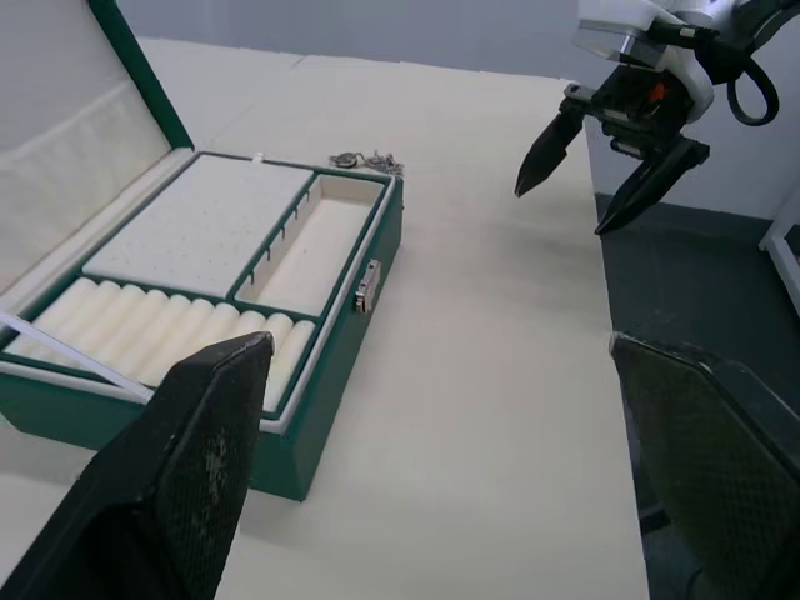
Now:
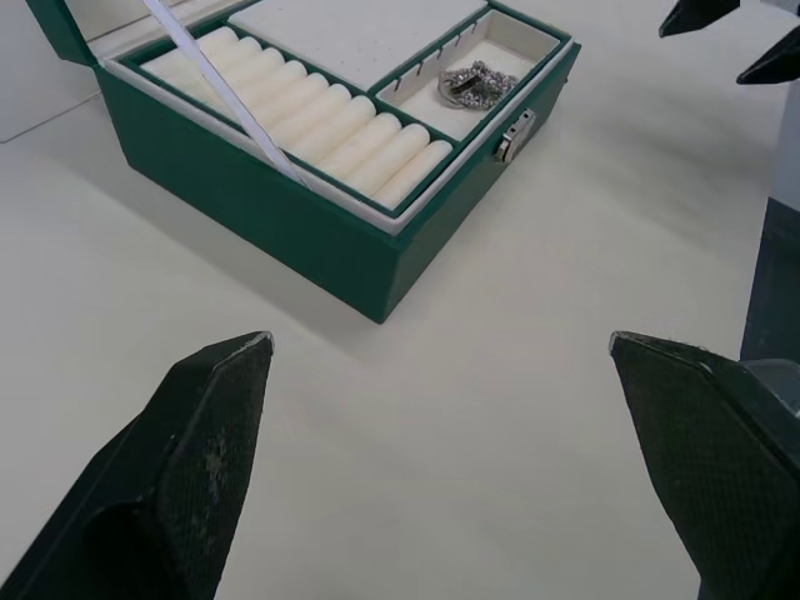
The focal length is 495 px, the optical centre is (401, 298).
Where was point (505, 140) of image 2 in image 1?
[359, 297]
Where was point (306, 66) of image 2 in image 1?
[166, 291]
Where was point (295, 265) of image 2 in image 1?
hidden
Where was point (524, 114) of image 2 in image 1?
[369, 265]
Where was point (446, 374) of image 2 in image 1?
[376, 528]
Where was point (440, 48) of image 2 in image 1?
[282, 228]
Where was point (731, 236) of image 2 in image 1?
[581, 294]
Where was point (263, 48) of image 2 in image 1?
[121, 287]
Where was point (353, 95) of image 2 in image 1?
[214, 305]
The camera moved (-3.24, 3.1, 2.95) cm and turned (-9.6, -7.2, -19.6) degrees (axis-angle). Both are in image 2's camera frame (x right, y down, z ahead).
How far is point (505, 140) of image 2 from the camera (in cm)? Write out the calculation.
Match in image 1: (359, 297)
Lens distortion: small
With the camera's turn undone = (359, 297) rotated by (9.6, 7.2, 19.6) degrees = (437, 211)
Parallax in y = 211 - 140 = 71 px
Pixels from centre = 211 - 298 = -87 px
Depth = (focal length · move down - pixels from centre · move ahead) / parallax = (495 · 3.1 - (-87) · 2.95) / 71 = (1534.5 - (-256.65)) / 71 = 1791.15 / 71 = 25.2 cm
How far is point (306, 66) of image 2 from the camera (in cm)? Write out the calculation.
Match in image 1: (166, 291)
Lens distortion: small
With the camera's turn undone = (166, 291) rotated by (9.6, 7.2, 19.6) degrees = (261, 144)
Parallax in y = 144 - 66 = 78 px
Pixels from centre = 144 - 298 = -154 px
Depth = (focal length · move down - pixels from centre · move ahead) / parallax = (495 · 3.1 - (-154) · 2.95) / 78 = (1534.5 - (-454.3)) / 78 = 1988.8 / 78 = 25.5 cm
